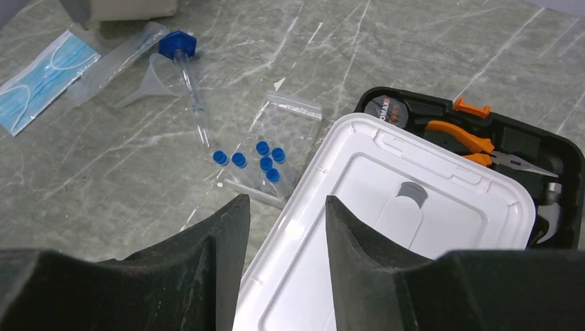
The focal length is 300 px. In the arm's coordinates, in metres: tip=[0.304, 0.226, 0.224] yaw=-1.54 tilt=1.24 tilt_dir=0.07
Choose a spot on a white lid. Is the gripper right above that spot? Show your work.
White lid: at (476, 214)
Where the gripper would land: (313, 242)
Gap right in the image ≈ 0.168 m
Gap up in the image ≈ 0.027 m
Image right, in the arm's axes = (cos(yaw), sin(yaw)) = (cos(-1.54), sin(-1.54)) = (0.031, -1.000)
Image up, in the arm's axes = (-sin(yaw), cos(yaw)) = (1.000, 0.031)
Move = gap right × image right + gap up × image up = 0.168 × (0.031, -1.000) + 0.027 × (1.000, 0.031) = (0.032, -0.167) m
New position = tip + move = (0.304, 0.226) + (0.032, -0.167) = (0.336, 0.059) m
Length of the move = √(0.032² + (-0.167)²) = 0.170 m
Lined up (within 0.02 m)? 0.170 ≥ 0.02, so no
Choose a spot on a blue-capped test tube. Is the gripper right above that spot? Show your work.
Blue-capped test tube: at (287, 172)
Where the gripper would land: (313, 242)
Gap right in the image ≈ -0.031 m
Gap up in the image ≈ 0.087 m
Image right, in the arm's axes = (cos(yaw), sin(yaw)) = (cos(-1.54), sin(-1.54)) = (0.031, -1.000)
Image up, in the arm's axes = (-sin(yaw), cos(yaw)) = (1.000, 0.031)
Move = gap right × image right + gap up × image up = -0.031 × (0.031, -1.000) + 0.087 × (1.000, 0.031) = (0.086, 0.034) m
New position = tip + move = (0.304, 0.226) + (0.086, 0.034) = (0.390, 0.260) m
Length of the move = √(0.086² + 0.034²) = 0.092 m
Lined up (within 0.02 m)? 0.092 ≥ 0.02, so no
